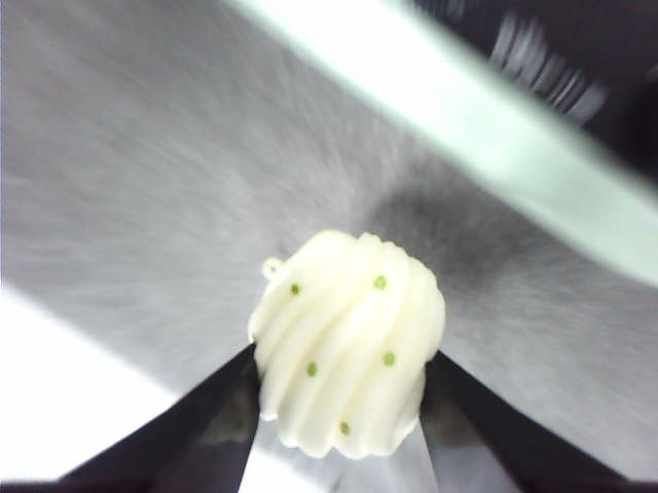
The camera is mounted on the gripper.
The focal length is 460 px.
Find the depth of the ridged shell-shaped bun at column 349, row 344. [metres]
About 0.100 metres.

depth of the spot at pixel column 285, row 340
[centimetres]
About 10.2 centimetres.

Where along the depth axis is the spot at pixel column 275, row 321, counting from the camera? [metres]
About 0.104 metres.

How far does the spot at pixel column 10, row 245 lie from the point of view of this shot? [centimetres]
About 19.2 centimetres.

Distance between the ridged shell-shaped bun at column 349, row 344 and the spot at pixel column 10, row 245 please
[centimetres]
About 16.7 centimetres.

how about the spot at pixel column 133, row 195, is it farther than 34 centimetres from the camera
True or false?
False.

